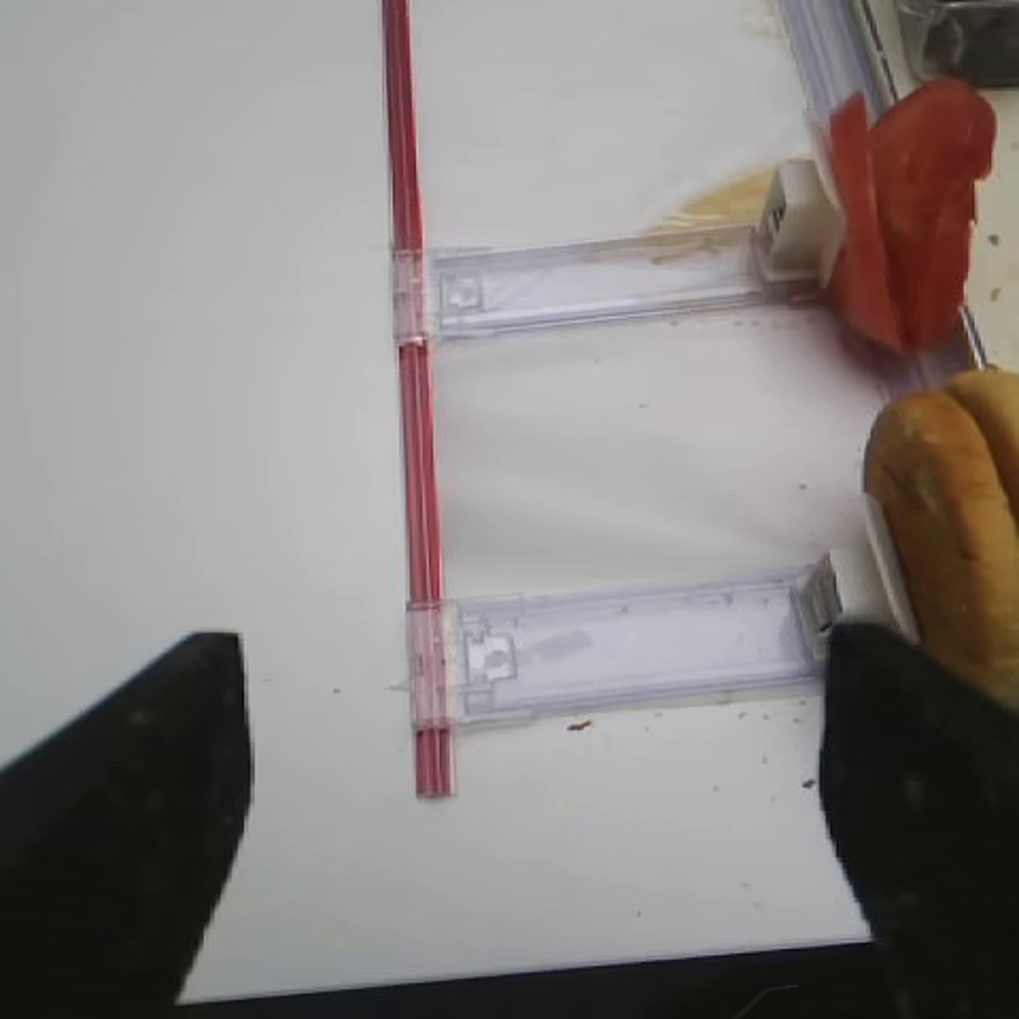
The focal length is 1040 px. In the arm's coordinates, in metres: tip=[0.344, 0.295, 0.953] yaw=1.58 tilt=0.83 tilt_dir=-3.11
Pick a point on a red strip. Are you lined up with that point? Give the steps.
Red strip: at (434, 780)
Going straight down, the gripper lands at: (542, 859)
Gap right in the image ≈ -0.032 m
Gap up in the image ≈ 0.022 m
Image right, in the arm's axes = (cos(yaw), sin(yaw)) = (cos(1.58), sin(1.58)) = (-0.009, 1.000)
Image up, in the arm's axes = (-sin(yaw), cos(yaw)) = (-1.000, -0.009)
Move = gap right × image right + gap up × image up = -0.032 × (-0.009, 1.000) + 0.022 × (-1.000, -0.009) = (-0.022, -0.032) m
New position = tip + move = (0.344, 0.295) + (-0.022, -0.032) = (0.322, 0.263) m
Length of the move = √((-0.022)² + (-0.032)²) = 0.039 m
Lined up (within 0.02 m)? 0.039 ≥ 0.02, so no
